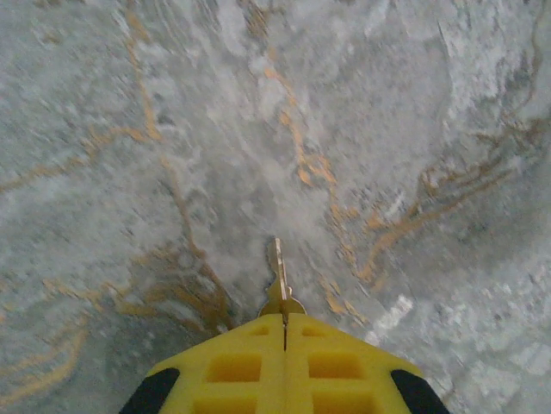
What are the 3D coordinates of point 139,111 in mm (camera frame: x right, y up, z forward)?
(-37, 25, 89)

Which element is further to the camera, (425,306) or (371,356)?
(425,306)

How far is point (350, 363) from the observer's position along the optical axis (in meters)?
0.071

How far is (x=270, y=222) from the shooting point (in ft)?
0.318

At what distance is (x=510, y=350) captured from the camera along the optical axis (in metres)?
0.114

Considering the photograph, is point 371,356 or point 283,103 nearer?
point 371,356

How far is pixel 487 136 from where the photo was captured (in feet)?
0.365

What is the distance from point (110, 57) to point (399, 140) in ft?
0.280

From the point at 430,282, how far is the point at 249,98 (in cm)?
8.0

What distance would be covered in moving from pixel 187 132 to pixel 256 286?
0.154ft

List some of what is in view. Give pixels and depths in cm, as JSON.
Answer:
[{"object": "small brass key", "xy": [278, 275], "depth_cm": 9.8}, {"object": "marbled tabletop", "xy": [172, 129], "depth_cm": 9.1}]

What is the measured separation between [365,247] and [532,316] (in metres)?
0.068

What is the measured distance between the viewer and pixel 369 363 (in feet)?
0.215

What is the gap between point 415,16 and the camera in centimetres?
10.5

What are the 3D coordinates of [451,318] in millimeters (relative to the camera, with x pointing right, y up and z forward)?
(56, -36, 109)

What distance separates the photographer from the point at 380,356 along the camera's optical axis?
6.8 centimetres

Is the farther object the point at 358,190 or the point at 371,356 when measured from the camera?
the point at 358,190

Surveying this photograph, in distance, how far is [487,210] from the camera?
112mm
